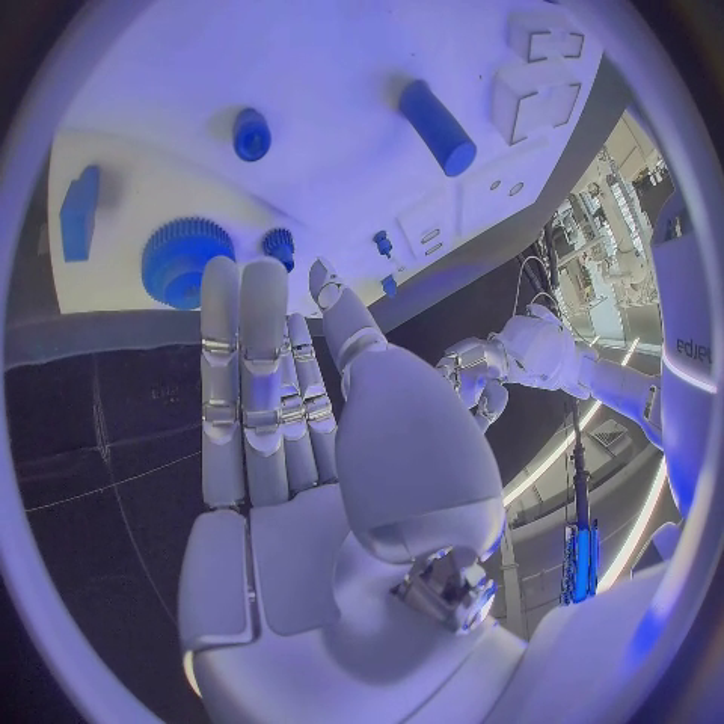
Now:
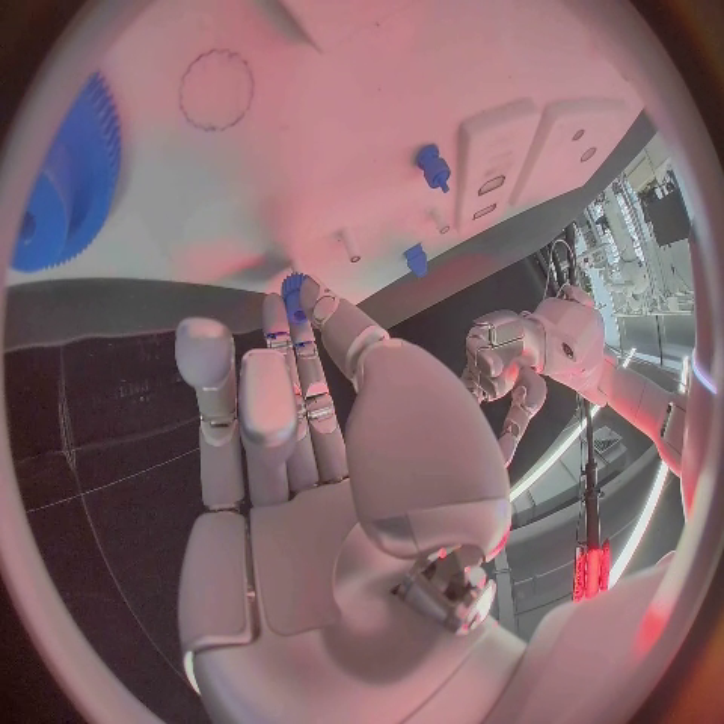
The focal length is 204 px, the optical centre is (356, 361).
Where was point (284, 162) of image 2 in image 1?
[291, 263]
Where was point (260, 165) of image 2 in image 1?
[279, 267]
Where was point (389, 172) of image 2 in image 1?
[353, 251]
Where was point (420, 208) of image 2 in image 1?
[380, 260]
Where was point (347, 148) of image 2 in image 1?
[325, 249]
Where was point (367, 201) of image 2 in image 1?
[341, 266]
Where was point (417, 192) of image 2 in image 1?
[375, 253]
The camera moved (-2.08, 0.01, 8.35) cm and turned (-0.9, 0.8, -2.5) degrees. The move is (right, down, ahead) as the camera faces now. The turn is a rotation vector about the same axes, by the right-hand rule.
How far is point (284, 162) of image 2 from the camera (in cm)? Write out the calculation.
In image 1: (291, 263)
Lens distortion: too large to triangulate
Depth by eye ~ 6.9 cm
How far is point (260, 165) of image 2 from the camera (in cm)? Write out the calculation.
In image 1: (279, 267)
Lens distortion: too large to triangulate
Depth by eye ~ 6.4 cm
